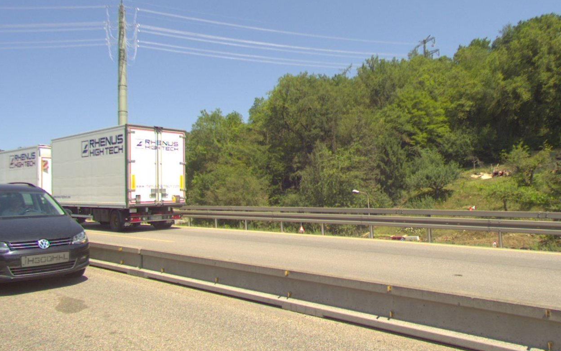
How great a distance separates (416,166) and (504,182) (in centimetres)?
1248

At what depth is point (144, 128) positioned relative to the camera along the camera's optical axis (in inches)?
643

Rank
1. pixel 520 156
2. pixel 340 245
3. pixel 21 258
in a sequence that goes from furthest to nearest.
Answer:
pixel 520 156
pixel 340 245
pixel 21 258

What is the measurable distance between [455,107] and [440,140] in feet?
21.6

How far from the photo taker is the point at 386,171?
60.0 metres

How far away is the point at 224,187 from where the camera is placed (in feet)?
238

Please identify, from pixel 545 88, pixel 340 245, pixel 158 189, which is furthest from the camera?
pixel 545 88

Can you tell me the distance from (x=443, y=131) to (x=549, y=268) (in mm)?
67712

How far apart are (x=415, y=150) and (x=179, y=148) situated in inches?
2215

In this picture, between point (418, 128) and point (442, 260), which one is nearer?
point (442, 260)

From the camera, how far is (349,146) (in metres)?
64.5

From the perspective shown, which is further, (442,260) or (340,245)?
(340,245)

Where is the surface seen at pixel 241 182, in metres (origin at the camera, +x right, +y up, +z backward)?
(-5.47, -1.02, -63.83)

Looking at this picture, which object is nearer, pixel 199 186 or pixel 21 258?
pixel 21 258

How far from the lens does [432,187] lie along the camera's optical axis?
5756 cm

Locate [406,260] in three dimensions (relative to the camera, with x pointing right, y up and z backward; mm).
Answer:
(2662, -1738, -9251)

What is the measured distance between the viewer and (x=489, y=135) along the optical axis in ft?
218

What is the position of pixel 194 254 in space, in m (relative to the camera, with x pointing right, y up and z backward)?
(-2.10, -1.89, -11.20)

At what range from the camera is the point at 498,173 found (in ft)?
200

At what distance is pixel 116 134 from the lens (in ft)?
58.1

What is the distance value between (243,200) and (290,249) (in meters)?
51.3

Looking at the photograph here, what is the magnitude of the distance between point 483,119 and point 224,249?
68.1m

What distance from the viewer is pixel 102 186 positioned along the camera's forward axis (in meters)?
18.5
